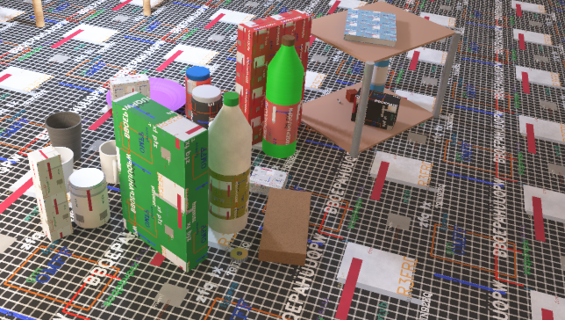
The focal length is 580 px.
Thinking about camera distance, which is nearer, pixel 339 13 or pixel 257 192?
pixel 257 192

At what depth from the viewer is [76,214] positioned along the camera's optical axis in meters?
1.21

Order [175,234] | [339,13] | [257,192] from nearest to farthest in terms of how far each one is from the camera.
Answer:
[175,234] → [257,192] → [339,13]

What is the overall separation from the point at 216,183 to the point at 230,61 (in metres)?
0.84

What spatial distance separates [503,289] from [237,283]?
534 millimetres

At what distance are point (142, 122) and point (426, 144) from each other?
86.2cm

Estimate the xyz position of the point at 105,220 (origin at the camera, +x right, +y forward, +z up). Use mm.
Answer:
(-373, 1238, -127)

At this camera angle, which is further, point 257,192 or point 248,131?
point 257,192

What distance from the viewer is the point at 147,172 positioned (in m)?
1.09

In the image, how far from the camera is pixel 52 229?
1174 mm

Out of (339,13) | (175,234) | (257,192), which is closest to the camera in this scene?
(175,234)

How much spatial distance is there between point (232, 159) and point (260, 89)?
0.36 m

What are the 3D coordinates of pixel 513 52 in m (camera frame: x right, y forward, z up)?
(0.867, 2.183, 0.403)

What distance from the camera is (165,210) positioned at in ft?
3.62

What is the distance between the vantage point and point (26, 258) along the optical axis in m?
1.15

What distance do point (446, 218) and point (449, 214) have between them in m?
0.02

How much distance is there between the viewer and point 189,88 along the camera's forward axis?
155.4cm

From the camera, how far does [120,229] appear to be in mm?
1234

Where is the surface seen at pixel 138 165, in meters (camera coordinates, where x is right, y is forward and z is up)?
(-0.271, 1.100, -0.011)

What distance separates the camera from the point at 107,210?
123.4cm

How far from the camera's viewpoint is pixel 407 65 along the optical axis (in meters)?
2.01

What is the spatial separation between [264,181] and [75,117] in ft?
1.58
